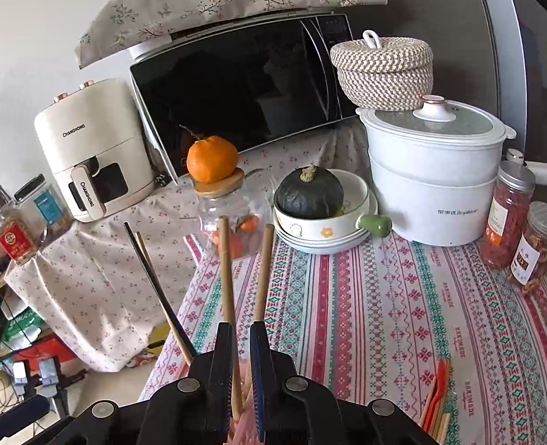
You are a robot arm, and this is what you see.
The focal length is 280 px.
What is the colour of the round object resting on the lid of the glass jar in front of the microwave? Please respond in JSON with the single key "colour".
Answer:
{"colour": "orange"}
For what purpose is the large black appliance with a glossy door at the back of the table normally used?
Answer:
Heating or cooking food
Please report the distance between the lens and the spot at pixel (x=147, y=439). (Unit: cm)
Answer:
4.4 cm
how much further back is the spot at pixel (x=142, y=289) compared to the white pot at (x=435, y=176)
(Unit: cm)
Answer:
31.5 cm
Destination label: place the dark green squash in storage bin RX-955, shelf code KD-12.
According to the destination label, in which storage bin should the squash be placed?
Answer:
Storage bin RX-955
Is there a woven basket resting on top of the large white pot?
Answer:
Yes, there is.
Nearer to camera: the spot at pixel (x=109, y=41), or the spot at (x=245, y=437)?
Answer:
the spot at (x=245, y=437)
